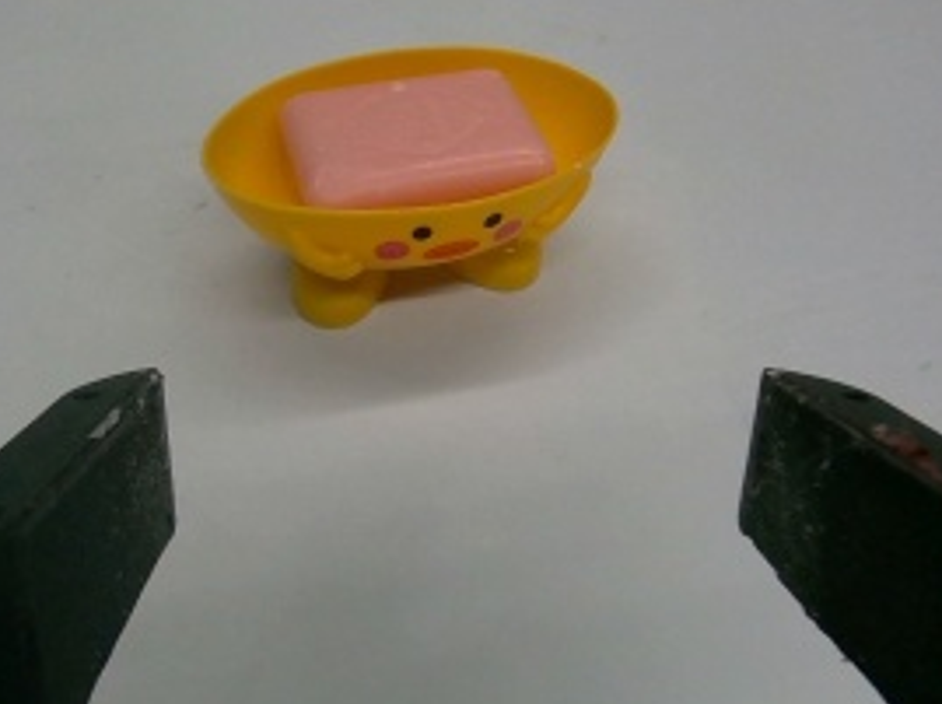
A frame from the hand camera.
(1) Work out how long the yellow toy at (481,236) is. Give it in centimeters.
Solution: 11.4 cm
(2) What's the distance between the yellow toy at (481,236) and the pink soap at (425,138), in centimeters?
Solution: 3.4 cm
